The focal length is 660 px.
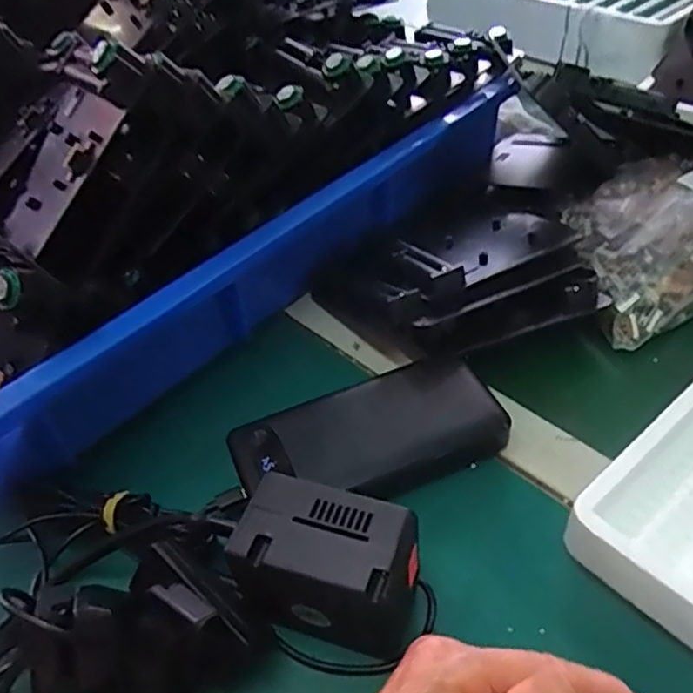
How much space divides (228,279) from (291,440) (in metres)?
0.11

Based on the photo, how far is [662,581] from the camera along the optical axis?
288 mm

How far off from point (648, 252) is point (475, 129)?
0.20 metres

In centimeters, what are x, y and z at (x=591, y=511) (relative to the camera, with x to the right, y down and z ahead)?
(11.9, 8.0, 31.3)

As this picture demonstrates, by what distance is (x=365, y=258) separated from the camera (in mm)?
548

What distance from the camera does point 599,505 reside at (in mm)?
316

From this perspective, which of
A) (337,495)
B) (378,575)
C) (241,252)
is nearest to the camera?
(378,575)

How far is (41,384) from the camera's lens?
1.123ft

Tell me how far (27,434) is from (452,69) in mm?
420

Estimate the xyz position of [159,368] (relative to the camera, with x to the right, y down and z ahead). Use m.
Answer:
(-0.114, 0.014, 0.408)

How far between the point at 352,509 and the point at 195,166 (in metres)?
0.24

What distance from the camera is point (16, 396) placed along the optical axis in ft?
1.10

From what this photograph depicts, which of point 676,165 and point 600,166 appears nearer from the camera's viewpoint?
point 676,165

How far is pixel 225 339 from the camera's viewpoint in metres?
0.45

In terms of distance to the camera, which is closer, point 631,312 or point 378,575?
point 378,575

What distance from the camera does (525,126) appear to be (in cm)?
69.4

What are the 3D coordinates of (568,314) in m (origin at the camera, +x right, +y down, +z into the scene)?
(0.147, -0.021, 0.437)

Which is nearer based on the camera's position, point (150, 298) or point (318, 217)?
point (150, 298)

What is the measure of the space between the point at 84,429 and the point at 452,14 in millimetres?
711

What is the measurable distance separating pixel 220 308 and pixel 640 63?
0.55 m

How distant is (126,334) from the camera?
1.208 feet

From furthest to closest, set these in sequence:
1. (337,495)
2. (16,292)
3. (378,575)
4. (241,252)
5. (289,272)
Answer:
(289,272) > (241,252) > (16,292) > (337,495) > (378,575)

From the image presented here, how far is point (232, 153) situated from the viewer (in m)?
0.42
